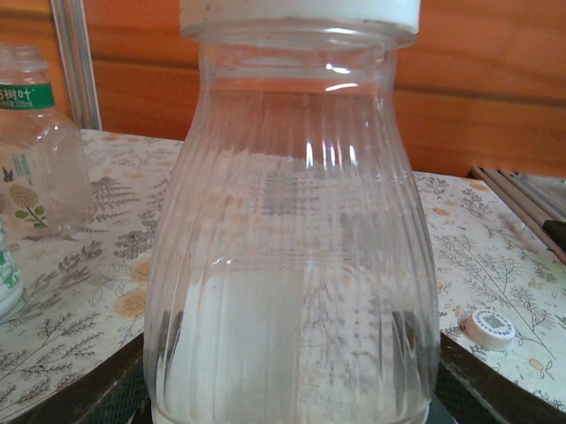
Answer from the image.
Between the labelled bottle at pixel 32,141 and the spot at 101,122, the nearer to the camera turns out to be the labelled bottle at pixel 32,141.
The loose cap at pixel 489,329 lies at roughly 24 cm from the camera.
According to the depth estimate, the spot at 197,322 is 7 cm from the camera.
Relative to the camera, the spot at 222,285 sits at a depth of 7 cm.
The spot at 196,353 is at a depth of 7 cm.
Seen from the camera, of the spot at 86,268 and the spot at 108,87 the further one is the spot at 108,87.
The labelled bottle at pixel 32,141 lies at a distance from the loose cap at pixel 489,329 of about 38 cm.
